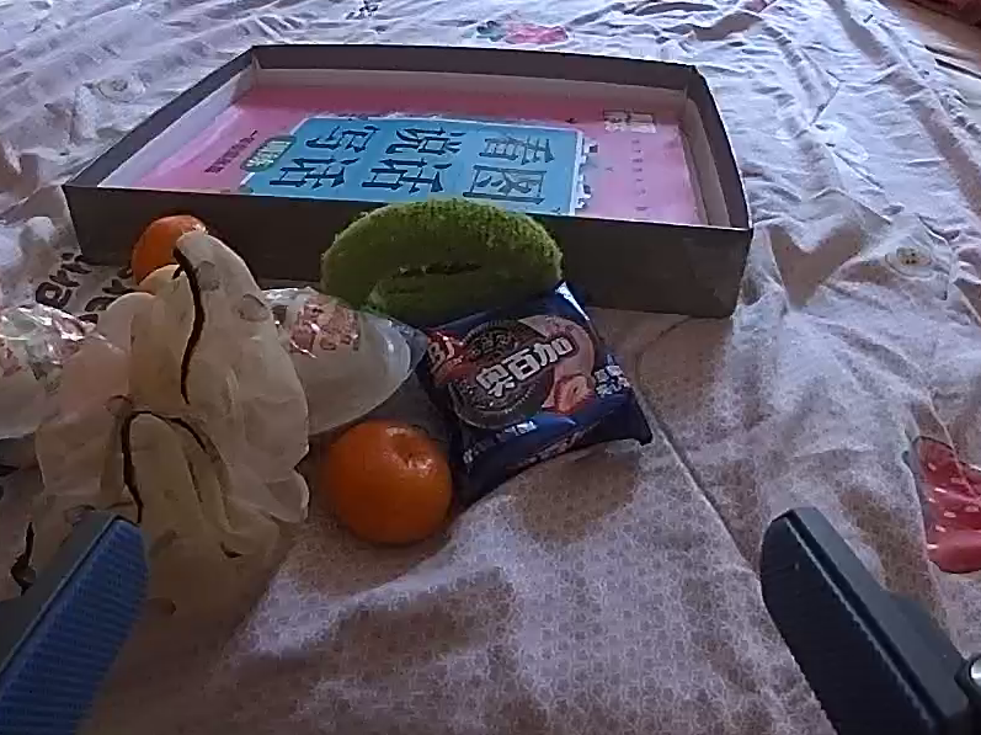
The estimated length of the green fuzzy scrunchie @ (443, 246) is 8 centimeters.
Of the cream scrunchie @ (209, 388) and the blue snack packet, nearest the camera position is the cream scrunchie.
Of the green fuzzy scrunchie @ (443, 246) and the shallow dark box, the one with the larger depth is the shallow dark box.
